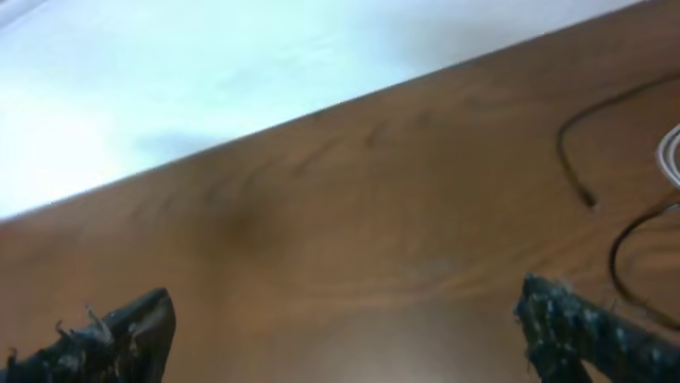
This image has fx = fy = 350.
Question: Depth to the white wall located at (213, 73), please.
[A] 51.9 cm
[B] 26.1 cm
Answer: [A]

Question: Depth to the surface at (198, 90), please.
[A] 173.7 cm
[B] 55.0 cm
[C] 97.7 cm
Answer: [B]

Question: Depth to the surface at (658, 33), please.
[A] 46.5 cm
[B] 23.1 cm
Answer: [A]

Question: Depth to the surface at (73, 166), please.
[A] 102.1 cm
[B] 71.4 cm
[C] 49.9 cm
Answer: [B]

